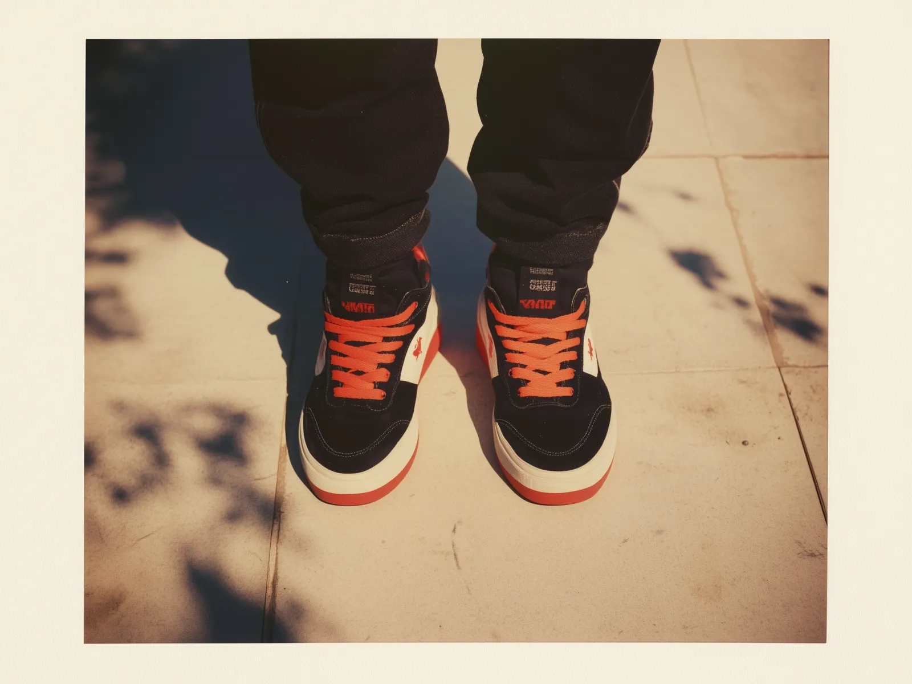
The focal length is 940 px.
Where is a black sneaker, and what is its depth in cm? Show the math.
Position in the image: (369, 379)
Opposite edges: (341, 504), (412, 250)
Span in the image = √((412 − 341)² + (504 − 250)²) = 264 px
Physical span ≈ 23.5 cm
Depth = focal length × physical span ÷ span in the image = 940 × 23.5 ÷ 264 = 83.7 cm
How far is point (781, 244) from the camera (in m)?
1.049
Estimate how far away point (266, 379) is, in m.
0.938
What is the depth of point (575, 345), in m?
0.856
